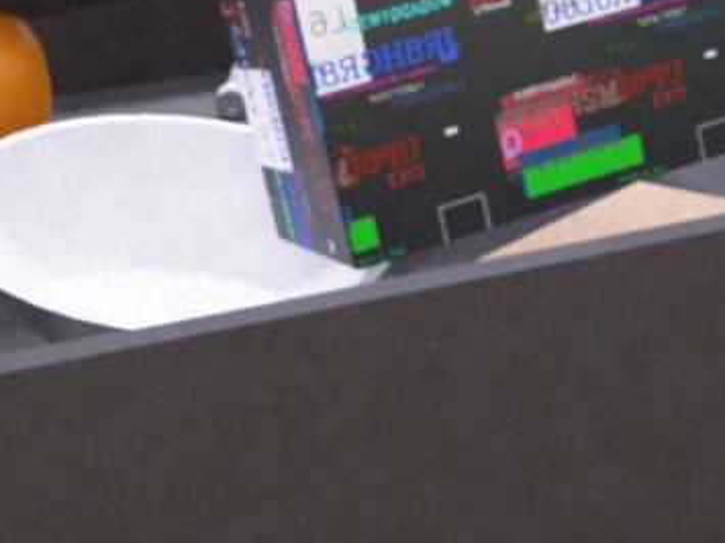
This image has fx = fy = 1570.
The spot at (352,82) to the box at pixel (527,33), how far? Roughly is fine. The 3D distance between the spot at (352,82) and the box at pixel (527,33) comes to 0.05 m.
Work out how far the box at pixel (527,33) is from the camera's viewpoint. Roughly is fine. From where the picture was taken, the box at pixel (527,33) is about 0.42 m away.
I'd like the distance from the camera to the spot at (39,464). Roughly is fine. The spot at (39,464) lies at roughly 0.22 m from the camera.
Which one's further back, the spot at (117,245) or the spot at (43,386)? Comparing how far the spot at (117,245) and the spot at (43,386) are from the camera, the farther is the spot at (117,245).
When you look at this photo, can you tell me which of the two, the spot at (681,252) or the spot at (352,82), is positioned farther away from the camera that took it? Comparing how far the spot at (681,252) and the spot at (352,82) are from the camera, the farther is the spot at (352,82).
